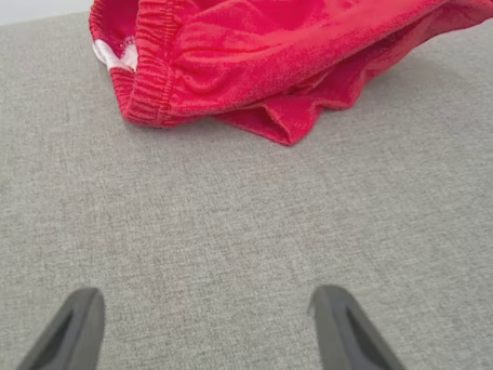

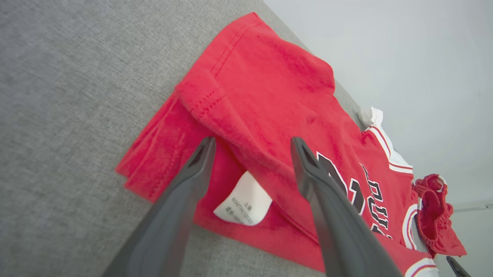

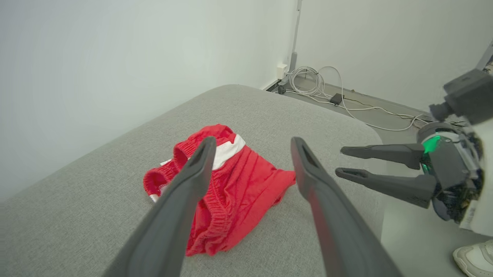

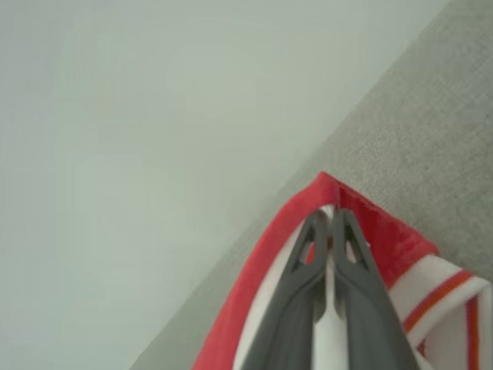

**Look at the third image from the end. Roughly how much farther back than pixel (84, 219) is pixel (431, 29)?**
approximately 326 mm

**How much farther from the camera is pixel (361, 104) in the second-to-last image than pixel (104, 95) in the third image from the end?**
1058 mm

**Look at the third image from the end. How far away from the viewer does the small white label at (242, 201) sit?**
approximately 99 mm

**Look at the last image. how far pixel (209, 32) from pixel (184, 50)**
approximately 31 mm

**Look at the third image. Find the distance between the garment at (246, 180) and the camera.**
approximately 234 mm

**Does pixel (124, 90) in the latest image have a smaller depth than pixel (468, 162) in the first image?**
no

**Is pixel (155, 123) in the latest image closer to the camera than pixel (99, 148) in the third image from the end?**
no

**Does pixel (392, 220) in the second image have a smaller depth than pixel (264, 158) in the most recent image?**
yes

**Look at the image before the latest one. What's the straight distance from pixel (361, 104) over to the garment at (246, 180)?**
approximately 1180 mm

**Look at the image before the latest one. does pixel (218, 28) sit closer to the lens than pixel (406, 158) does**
no

